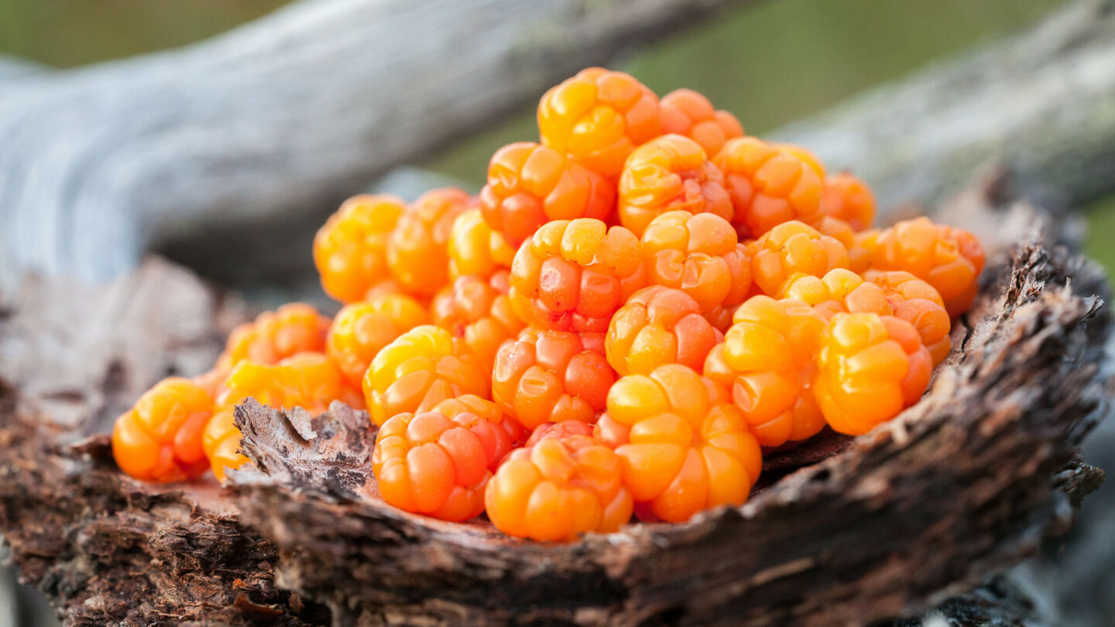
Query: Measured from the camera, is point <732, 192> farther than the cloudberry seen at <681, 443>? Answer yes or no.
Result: yes
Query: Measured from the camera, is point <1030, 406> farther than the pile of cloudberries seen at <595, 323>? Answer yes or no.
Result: no
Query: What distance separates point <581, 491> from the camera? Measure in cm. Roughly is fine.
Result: 13 centimeters
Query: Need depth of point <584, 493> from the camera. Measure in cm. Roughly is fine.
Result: 13 centimeters
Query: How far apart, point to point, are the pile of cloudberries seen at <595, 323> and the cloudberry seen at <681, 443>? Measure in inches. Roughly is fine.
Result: 1 inch
